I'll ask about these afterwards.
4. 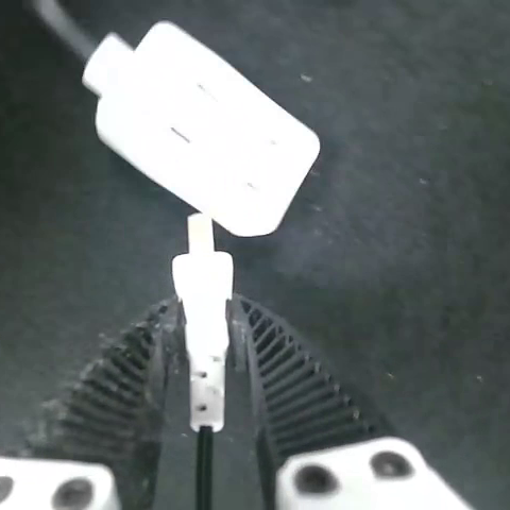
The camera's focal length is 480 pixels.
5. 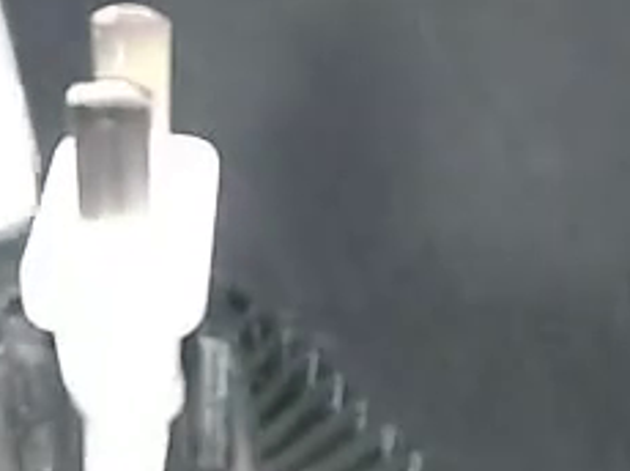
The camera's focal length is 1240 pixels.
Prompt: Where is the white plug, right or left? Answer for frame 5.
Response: Left

